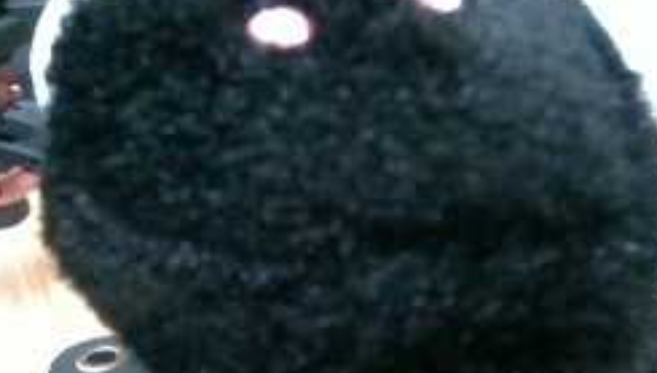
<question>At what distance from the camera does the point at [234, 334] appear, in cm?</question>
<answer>That's 5 cm.</answer>
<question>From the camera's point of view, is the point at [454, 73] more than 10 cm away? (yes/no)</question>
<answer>No.</answer>
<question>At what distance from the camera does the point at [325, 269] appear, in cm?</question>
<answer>The depth is 5 cm.</answer>
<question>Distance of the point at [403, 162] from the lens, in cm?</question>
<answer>Estimated at 5 cm.</answer>
